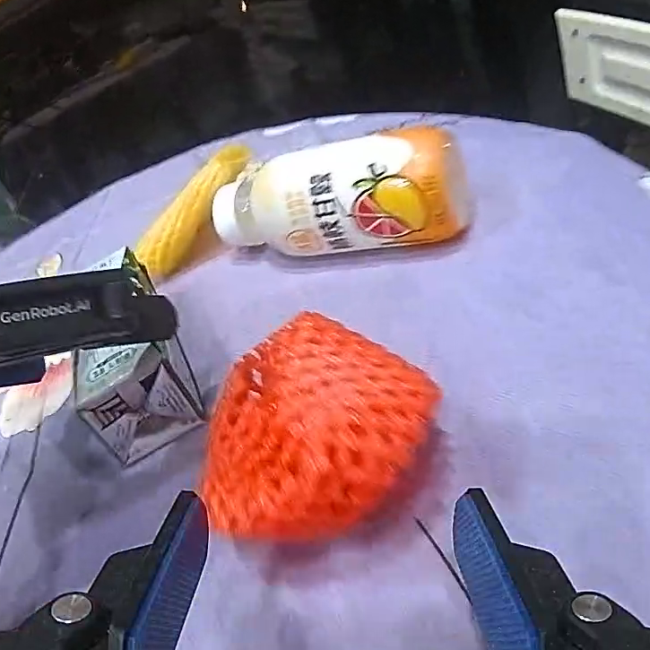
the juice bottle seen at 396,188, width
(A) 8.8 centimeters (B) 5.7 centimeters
B
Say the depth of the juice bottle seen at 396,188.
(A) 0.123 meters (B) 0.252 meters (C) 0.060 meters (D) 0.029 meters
B
